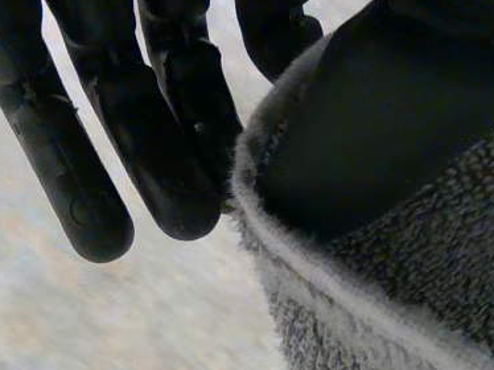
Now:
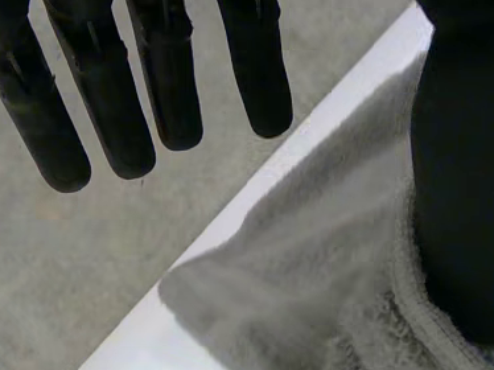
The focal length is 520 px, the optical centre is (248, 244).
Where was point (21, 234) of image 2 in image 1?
out of view
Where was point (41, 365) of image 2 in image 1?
out of view
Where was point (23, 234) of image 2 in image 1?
out of view
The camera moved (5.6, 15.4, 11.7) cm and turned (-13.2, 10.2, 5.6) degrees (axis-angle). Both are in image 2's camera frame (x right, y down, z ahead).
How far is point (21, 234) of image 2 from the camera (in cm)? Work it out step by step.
Same point in image 1: out of view, so can't triangulate
Depth ≈ 57.9 cm
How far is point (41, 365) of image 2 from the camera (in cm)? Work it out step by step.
Same point in image 1: out of view, so can't triangulate
Depth ≈ 60.0 cm
